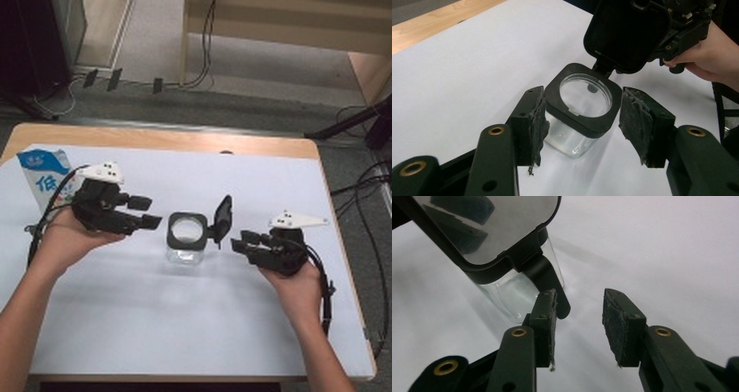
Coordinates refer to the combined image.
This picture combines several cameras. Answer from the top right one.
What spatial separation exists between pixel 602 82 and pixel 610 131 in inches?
3.65

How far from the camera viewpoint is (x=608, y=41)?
0.20m

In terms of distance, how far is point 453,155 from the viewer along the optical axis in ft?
0.64

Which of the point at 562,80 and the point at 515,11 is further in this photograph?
the point at 515,11

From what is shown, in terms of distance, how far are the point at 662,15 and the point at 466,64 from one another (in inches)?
10.56

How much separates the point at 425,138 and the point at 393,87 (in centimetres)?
9.0

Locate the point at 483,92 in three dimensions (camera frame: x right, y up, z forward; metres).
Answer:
(-0.117, 0.009, 0.252)

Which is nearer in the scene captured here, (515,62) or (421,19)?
(515,62)

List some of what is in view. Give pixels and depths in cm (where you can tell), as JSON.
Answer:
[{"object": "jar", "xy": [576, 143]}, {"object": "raised lid", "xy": [627, 34], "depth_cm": 18.5}]

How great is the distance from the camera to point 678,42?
0.22 meters

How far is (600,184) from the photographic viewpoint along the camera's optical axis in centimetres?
21.2

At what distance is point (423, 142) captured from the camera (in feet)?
0.64

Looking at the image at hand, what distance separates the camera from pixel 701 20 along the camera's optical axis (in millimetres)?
215

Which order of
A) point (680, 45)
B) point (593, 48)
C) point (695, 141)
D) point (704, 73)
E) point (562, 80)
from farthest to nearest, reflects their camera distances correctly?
point (704, 73) → point (680, 45) → point (593, 48) → point (562, 80) → point (695, 141)

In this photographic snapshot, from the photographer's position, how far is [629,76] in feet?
1.13

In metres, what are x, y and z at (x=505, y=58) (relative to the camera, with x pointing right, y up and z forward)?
(-0.102, 0.068, 0.301)

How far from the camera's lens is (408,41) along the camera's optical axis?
11.84 inches

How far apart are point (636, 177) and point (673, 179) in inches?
7.12
